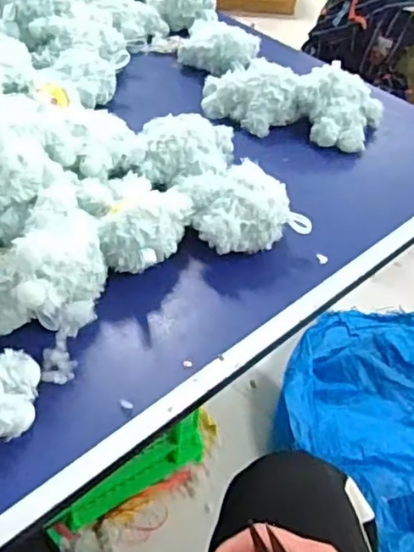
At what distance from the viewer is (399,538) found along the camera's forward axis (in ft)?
3.241

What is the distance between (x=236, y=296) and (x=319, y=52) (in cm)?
110.5

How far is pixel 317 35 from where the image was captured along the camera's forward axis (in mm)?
1504

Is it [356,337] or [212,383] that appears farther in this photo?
[356,337]

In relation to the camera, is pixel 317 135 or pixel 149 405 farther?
pixel 317 135

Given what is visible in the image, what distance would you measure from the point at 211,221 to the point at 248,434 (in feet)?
1.937

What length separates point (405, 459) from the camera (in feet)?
3.592

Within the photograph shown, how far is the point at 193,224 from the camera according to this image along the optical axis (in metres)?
0.626

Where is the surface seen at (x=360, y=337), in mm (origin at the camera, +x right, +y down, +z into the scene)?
(294, 115, 1207)

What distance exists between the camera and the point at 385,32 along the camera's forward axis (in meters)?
1.389

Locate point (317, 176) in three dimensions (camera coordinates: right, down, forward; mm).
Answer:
(138, -125, 768)

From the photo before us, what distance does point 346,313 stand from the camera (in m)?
1.296

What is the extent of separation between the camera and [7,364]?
1.585 ft

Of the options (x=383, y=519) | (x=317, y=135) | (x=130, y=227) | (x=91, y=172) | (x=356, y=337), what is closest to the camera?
(x=130, y=227)

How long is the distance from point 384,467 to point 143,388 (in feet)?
2.232

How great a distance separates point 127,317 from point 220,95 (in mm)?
382

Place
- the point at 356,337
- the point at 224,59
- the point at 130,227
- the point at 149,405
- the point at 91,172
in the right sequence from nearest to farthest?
the point at 149,405
the point at 130,227
the point at 91,172
the point at 224,59
the point at 356,337

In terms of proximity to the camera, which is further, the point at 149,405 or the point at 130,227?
the point at 130,227

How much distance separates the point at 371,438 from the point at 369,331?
0.206 meters

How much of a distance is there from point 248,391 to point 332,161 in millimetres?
522

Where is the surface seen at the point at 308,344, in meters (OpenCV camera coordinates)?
(0.190, 0.127, 1.181)

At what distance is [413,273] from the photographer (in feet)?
4.744

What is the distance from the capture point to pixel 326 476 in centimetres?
58.1
